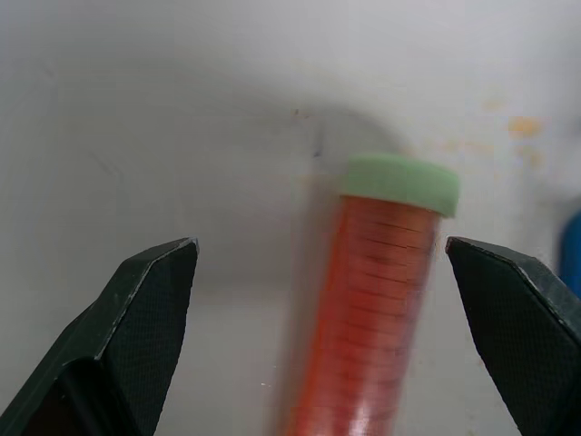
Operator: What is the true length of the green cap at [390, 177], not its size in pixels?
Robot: 3.5 centimetres.
